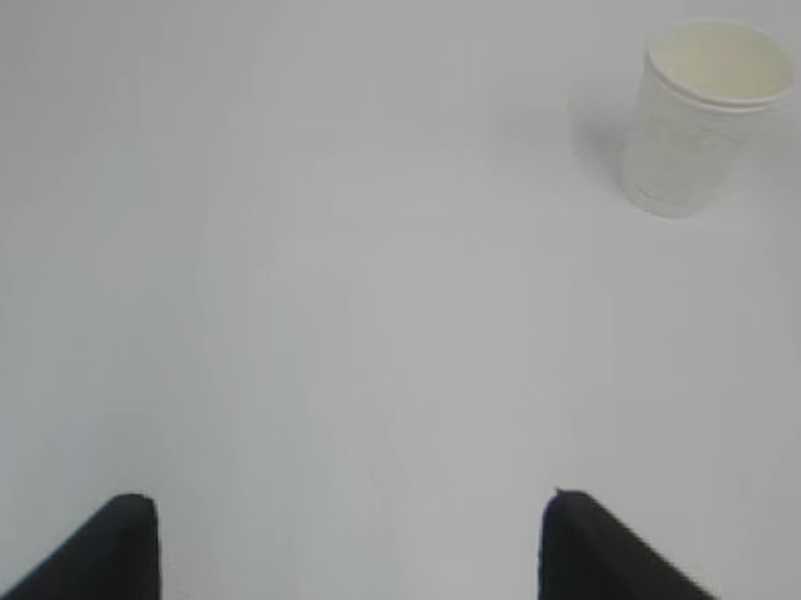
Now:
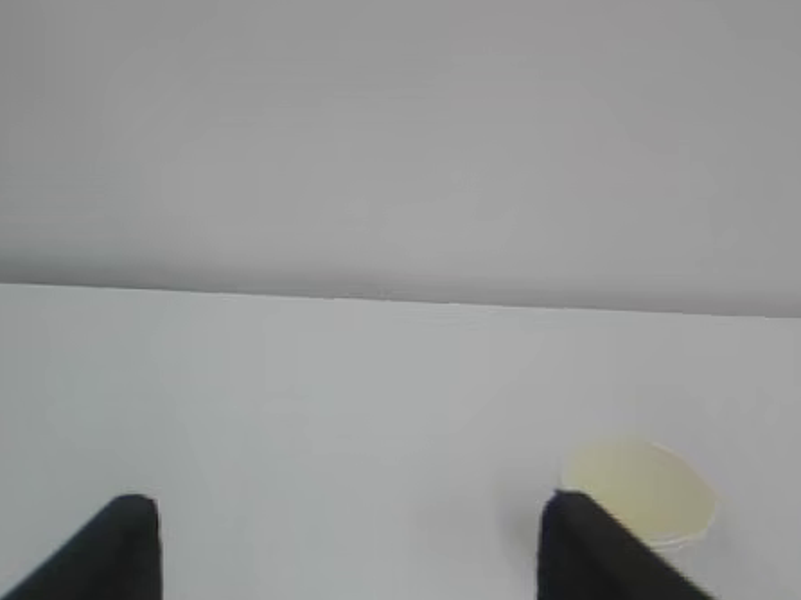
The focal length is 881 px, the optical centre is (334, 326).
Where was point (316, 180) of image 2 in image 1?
out of view
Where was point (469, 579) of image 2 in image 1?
[543, 184]
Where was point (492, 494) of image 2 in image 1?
[571, 117]
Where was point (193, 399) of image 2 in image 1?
[272, 29]
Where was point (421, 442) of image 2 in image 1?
[501, 72]
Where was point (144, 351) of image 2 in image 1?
out of view
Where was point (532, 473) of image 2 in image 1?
[613, 100]
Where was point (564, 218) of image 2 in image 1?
out of view
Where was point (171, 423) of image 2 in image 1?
[251, 48]
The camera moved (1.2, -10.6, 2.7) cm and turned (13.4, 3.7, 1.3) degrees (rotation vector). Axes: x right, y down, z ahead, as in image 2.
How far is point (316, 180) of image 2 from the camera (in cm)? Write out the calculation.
Match in image 1: out of view, so can't triangulate
Depth by eye: about 67.1 cm
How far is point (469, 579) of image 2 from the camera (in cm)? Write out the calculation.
Match in image 1: (543, 184)
Lens distortion: small
Without the rotation = (543, 184) rotated by (-13.4, -3.7, -1.3) degrees = (481, 388)
Shift in y = 388 - 579 = -191 px
Pixels from centre = 388 - 326 = 62 px
Depth = (focal length * move down - pixels from centre * move ahead) / shift = (881 * (-10.6) - 62 * 2.7) / (-191) = (-9338.6 - 167.4) / (-191) = -9506 / (-191) = 49.8 cm
